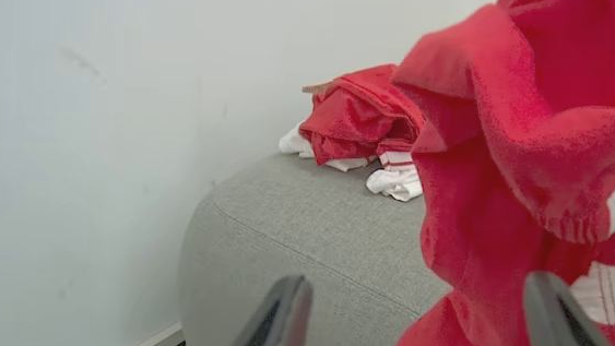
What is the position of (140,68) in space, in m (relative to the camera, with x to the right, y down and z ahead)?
(-0.173, -0.108, 0.625)

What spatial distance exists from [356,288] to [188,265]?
0.21 meters

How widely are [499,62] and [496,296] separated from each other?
2.82 inches

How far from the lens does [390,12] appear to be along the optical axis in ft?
2.98

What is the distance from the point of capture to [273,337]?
9.2cm

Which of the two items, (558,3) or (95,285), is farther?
(95,285)

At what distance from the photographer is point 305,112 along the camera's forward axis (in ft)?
2.74

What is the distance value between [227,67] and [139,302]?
1.040 feet

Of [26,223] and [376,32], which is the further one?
[376,32]

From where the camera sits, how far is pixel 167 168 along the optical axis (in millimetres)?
685

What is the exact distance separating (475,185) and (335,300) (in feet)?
1.00

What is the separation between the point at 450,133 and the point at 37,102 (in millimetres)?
503

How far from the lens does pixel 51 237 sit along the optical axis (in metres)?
0.60

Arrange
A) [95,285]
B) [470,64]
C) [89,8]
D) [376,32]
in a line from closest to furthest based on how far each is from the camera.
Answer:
[470,64], [89,8], [95,285], [376,32]

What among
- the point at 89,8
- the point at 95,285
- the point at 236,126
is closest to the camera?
the point at 89,8

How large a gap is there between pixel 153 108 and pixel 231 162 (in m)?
0.14

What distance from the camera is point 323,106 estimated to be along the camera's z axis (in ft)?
1.84

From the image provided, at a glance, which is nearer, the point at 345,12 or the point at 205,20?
the point at 205,20

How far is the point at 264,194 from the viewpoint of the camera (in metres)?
0.54

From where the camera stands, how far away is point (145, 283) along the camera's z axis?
70.6 cm

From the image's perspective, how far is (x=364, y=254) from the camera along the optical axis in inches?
17.89

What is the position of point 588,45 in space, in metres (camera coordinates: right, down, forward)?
(0.075, -0.035, 0.137)

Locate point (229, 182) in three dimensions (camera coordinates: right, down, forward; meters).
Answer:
(-0.079, 0.012, 0.589)
